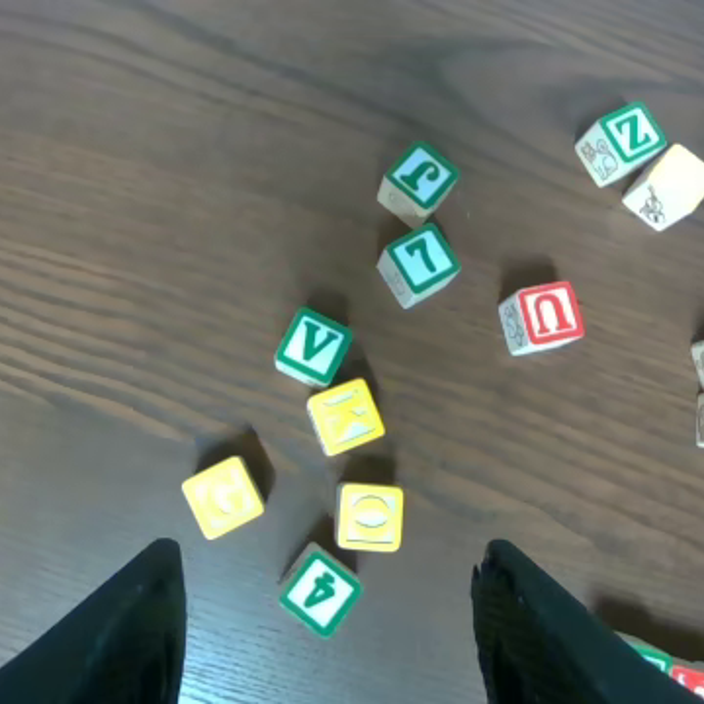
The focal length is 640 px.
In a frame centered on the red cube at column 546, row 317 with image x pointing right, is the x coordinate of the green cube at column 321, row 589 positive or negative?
negative

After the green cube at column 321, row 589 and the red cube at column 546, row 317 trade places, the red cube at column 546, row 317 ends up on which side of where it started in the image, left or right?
left

